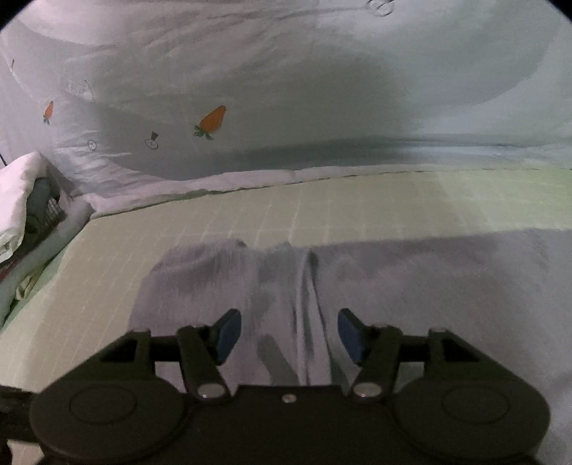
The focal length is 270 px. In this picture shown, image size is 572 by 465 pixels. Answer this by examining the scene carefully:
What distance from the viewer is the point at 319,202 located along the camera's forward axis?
0.32m

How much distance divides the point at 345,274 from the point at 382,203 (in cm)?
12.1

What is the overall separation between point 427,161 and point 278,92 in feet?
0.74

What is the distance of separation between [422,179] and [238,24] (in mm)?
307

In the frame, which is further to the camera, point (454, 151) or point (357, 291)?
point (454, 151)

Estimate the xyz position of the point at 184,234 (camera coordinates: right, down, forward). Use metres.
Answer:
(-0.141, -0.019, 0.326)

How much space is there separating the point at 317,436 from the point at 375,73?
1.101 ft

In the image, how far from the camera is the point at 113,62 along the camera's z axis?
0.26m

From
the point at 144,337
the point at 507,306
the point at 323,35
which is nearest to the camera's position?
the point at 144,337

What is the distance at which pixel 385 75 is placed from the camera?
0.25 metres

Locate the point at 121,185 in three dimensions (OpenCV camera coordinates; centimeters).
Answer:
(-35.8, -13.5, 46.1)

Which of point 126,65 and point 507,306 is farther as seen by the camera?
point 126,65

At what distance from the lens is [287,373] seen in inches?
6.12

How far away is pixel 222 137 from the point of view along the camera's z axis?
13.84 inches

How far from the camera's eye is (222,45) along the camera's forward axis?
24.8 centimetres

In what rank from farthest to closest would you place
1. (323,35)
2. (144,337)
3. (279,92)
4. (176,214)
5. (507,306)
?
(176,214) → (279,92) → (323,35) → (507,306) → (144,337)

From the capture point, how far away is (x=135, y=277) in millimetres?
285

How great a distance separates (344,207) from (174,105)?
28.0 cm

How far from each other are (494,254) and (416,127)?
191 mm

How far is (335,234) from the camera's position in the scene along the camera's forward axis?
27.0 centimetres

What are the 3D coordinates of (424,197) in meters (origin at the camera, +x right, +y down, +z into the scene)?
(0.159, -0.062, 0.288)

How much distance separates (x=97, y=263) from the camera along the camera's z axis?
328mm

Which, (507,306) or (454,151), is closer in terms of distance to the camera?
(507,306)
